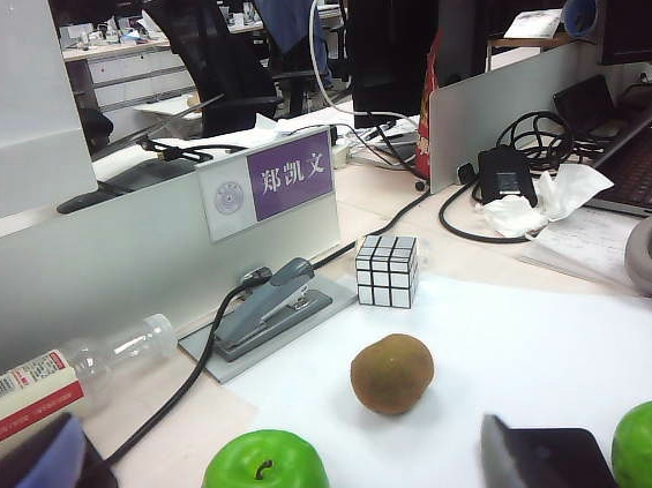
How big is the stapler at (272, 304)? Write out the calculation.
Actual size ≈ 10.8 cm
Edge pixels: (216, 338), (307, 284)
Size in the image = sqrt((307 - 216)^2 + (338 - 284)^2) = 106 px
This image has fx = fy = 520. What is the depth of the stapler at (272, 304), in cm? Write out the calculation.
Distance = focal length * actual size / size in the image = 520 * 10.8 / 106 = 53.0 cm
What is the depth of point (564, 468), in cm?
35.7
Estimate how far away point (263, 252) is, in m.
0.611
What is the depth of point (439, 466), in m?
0.381
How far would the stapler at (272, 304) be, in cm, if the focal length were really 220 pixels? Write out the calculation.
Distance = focal length * actual size / size in the image = 220 * 10.8 / 106 = 22.4 cm
